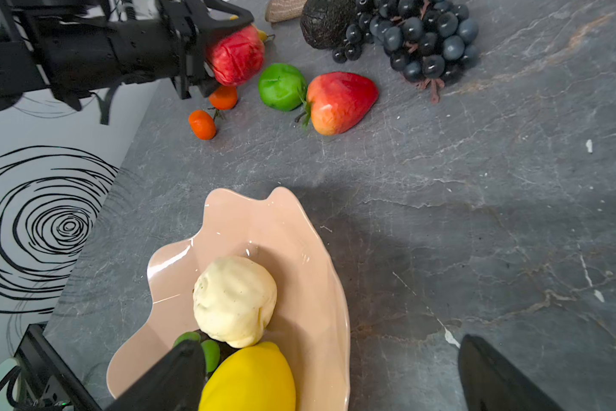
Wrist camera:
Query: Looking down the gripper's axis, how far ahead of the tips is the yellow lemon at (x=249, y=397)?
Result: about 0.048 m
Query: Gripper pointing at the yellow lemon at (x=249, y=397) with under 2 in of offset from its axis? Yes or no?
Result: no
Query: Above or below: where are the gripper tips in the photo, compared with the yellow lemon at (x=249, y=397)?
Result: above
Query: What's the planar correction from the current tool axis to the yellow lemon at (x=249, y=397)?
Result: left by 0.051 m / down by 0.110 m
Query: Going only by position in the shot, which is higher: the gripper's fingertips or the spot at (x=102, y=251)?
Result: the spot at (x=102, y=251)
